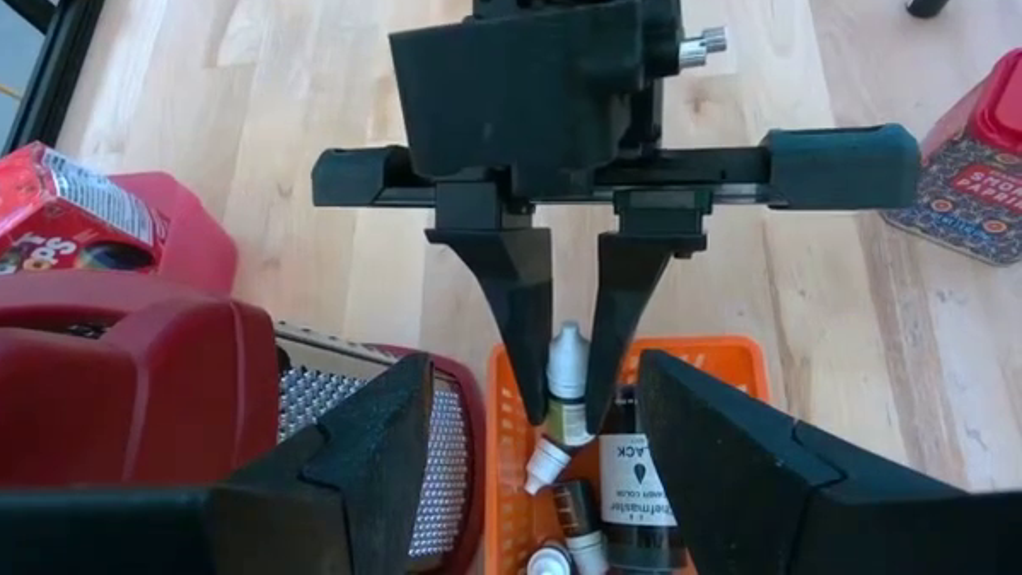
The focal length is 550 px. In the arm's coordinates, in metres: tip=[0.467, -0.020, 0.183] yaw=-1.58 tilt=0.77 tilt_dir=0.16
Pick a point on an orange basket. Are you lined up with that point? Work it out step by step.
Orange basket: at (522, 524)
Going straight down, the gripper lands at: (553, 434)
Error right in the image ≈ -0.019 m
Error up in the image ≈ -0.032 m
Image right, in the arm's axes = (cos(yaw), sin(yaw)) = (cos(-1.58), sin(-1.58)) = (-0.009, -1.000)
Image up, in the arm's axes = (-sin(yaw), cos(yaw)) = (1.000, -0.009)
Move = error right * image right + error up * image up = -0.019 * (-0.009, -1.000) + (-0.032) * (1.000, -0.009) = (-0.032, 0.019) m
New position = tip + move = (0.467, -0.020) + (-0.032, 0.019) = (0.435, -0.001) m
Distance to move = sqrt((-0.032)^2 + 0.019^2) = 0.037 m
Lined up (within 0.02 m)? 0.037 >= 0.02, so no
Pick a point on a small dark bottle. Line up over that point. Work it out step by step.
Small dark bottle: at (644, 540)
Going straight down, the gripper lands at: (553, 434)
Error right in the image ≈ 0.033 m
Error up in the image ≈ -0.037 m
Image right, in the arm's axes = (cos(yaw), sin(yaw)) = (cos(-1.58), sin(-1.58)) = (-0.009, -1.000)
Image up, in the arm's axes = (-sin(yaw), cos(yaw)) = (1.000, -0.009)
Move = error right * image right + error up * image up = 0.033 * (-0.009, -1.000) + (-0.037) * (1.000, -0.009) = (-0.037, -0.033) m
New position = tip + move = (0.467, -0.020) + (-0.037, -0.033) = (0.430, -0.053) m
Distance to move = sqrt((-0.037)^2 + (-0.033)^2) = 0.050 m
Already lined up (within 0.02 m)? 0.050 >= 0.02, so no
